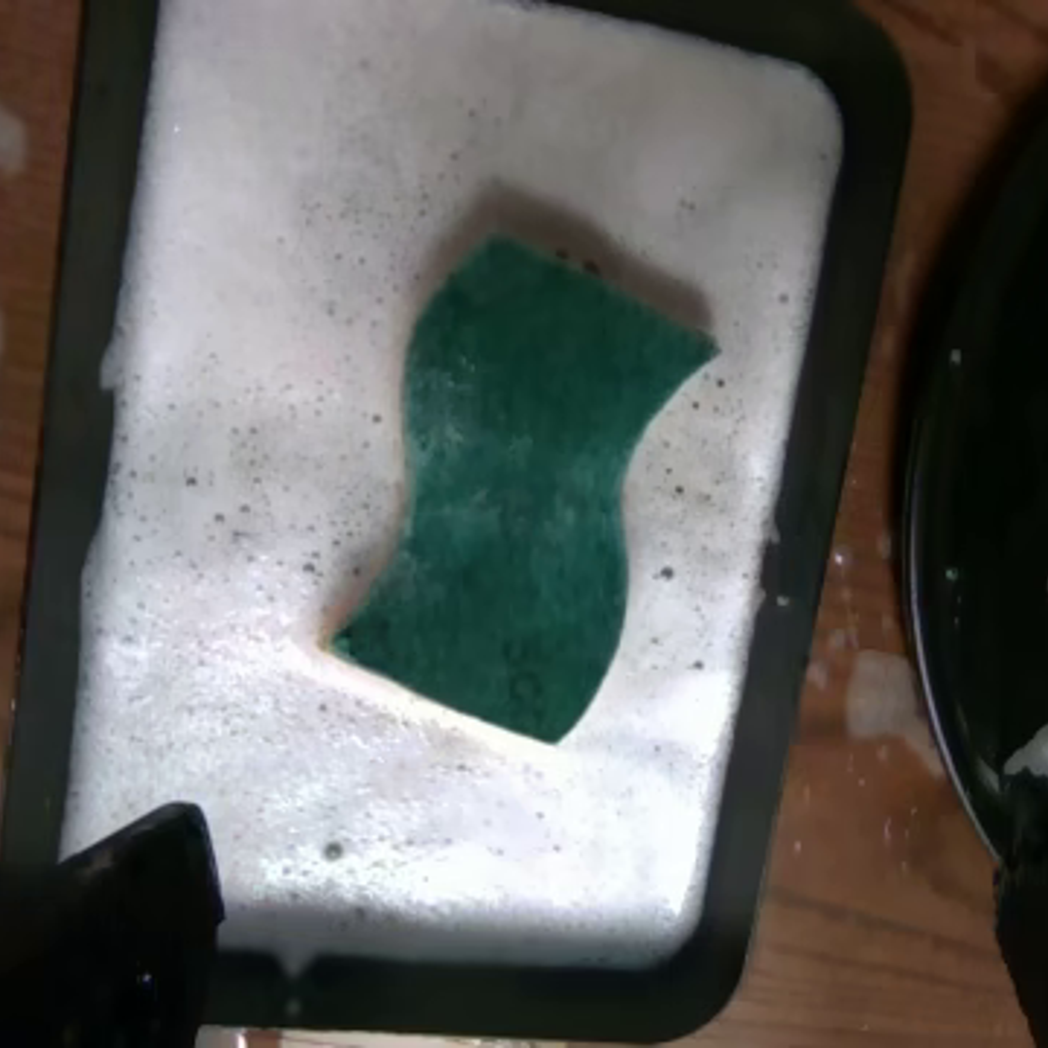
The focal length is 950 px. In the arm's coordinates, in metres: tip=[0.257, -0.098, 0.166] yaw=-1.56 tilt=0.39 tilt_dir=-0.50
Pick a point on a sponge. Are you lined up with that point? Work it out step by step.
Sponge: at (513, 499)
Where the gripper would land: (488, 591)
Gap right in the picture ≈ 0.007 m
Gap up in the picture ≈ 0.024 m
Picture right, in the arm's axes = (cos(yaw), sin(yaw)) = (cos(-1.56), sin(-1.56)) = (0.011, -1.000)
Picture up, in the arm's axes = (-sin(yaw), cos(yaw)) = (1.000, 0.011)
Move = gap right × picture right + gap up × picture up = 0.007 × (0.011, -1.000) + 0.024 × (1.000, 0.011) = (0.024, -0.007) m
New position = tip + move = (0.257, -0.098) + (0.024, -0.007) = (0.281, -0.105) m
Distance to move = √(0.024² + (-0.007)²) = 0.025 m
Lined up (within 0.02 m)? 0.025 ≥ 0.02, so no
